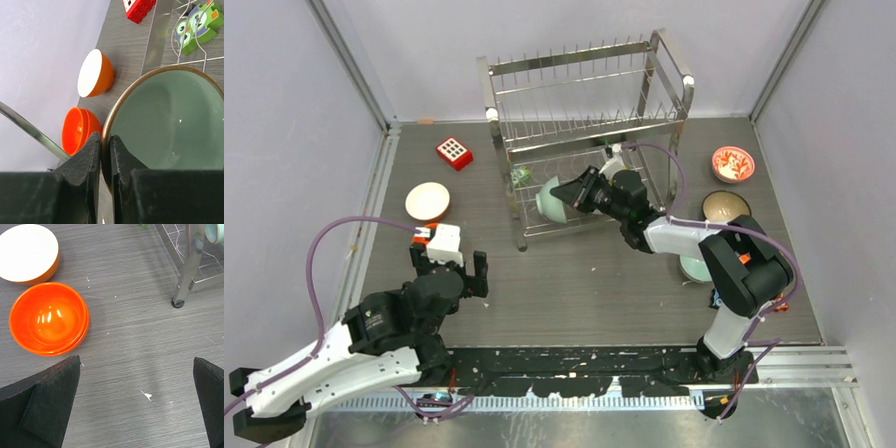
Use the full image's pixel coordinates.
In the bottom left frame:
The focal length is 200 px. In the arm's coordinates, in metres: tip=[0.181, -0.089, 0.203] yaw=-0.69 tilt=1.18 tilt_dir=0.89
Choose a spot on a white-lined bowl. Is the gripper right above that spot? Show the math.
White-lined bowl: pixel (24, 253)
Spot straight below the gripper: (137, 383)
Gap right in the picture: about -0.200 m
Gap up in the picture: about 0.219 m
Picture right, in the arm's axes = (cos(yaw), sin(yaw)) = (cos(-0.69), sin(-0.69)) = (0.771, -0.637)
Picture up, in the arm's axes = (-sin(yaw), cos(yaw)) = (0.637, 0.771)
Move = gap right * picture right + gap up * picture up = -0.200 * (0.771, -0.637) + 0.219 * (0.637, 0.771) = (-0.015, 0.296) m
New position = tip + move = (0.181, -0.089) + (-0.015, 0.296) = (0.166, 0.207) m
Distance to move = sqrt((-0.015)^2 + 0.296^2) = 0.296 m
Lined up (within 0.02 m)? 0.296 >= 0.02, so no
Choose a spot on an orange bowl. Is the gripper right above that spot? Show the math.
Orange bowl: pixel (49, 317)
Spot straight below the gripper: (137, 383)
Gap right in the picture: about -0.141 m
Gap up in the picture: about 0.099 m
Picture right, in the arm's axes = (cos(yaw), sin(yaw)) = (cos(-0.69), sin(-0.69)) = (0.771, -0.637)
Picture up, in the arm's axes = (-sin(yaw), cos(yaw)) = (0.637, 0.771)
Move = gap right * picture right + gap up * picture up = -0.141 * (0.771, -0.637) + 0.099 * (0.637, 0.771) = (-0.046, 0.166) m
New position = tip + move = (0.181, -0.089) + (-0.046, 0.166) = (0.135, 0.077) m
Distance to move = sqrt((-0.046)^2 + 0.166^2) = 0.172 m
Lined up (within 0.02 m)? 0.172 >= 0.02, so no
